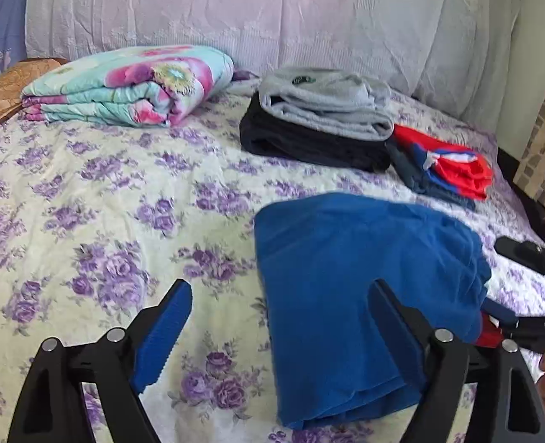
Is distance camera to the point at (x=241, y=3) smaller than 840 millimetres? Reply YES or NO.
YES
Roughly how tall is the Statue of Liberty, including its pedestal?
About 93 metres
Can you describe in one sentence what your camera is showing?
Black gripper fingers reach over a bed with a floral cover, where a blue piece of fabric lies near several folded items.
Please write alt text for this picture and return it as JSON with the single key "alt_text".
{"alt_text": "Robot grippers above a blue cloth on a flowery bed, with folded laundry behind it"}
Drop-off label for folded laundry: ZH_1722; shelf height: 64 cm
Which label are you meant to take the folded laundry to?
The folded laundry should go to ZH_1722.
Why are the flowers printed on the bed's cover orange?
They aren't orange; the flowers on the cover are purple.
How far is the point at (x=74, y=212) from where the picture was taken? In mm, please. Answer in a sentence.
It's roughly 192 millimetres from the lens.
